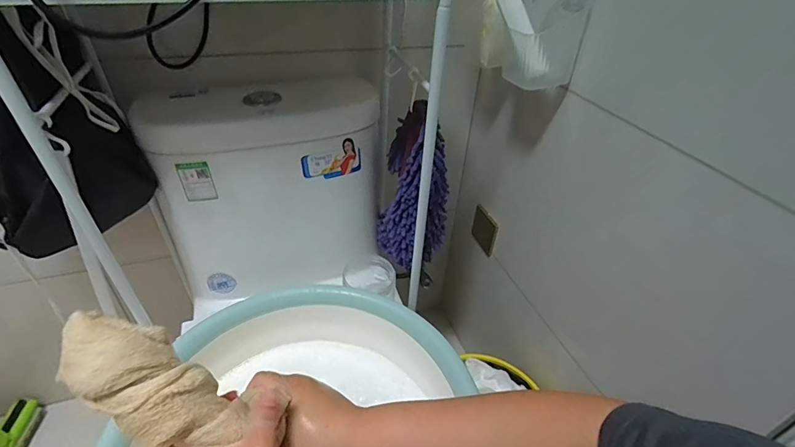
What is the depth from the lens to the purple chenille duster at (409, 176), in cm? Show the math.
Edges: (426, 100), (401, 267)
Actual span parallel to the image plane: about 30.1 cm
Apparent span = sqrt((426 - 401)^2 + (267 - 100)^2) = 169 px
Focal length: about 410 px
Distance from the camera = focal length * actual span / apparent span = 410 * 30.1 / 169 = 73.0 cm
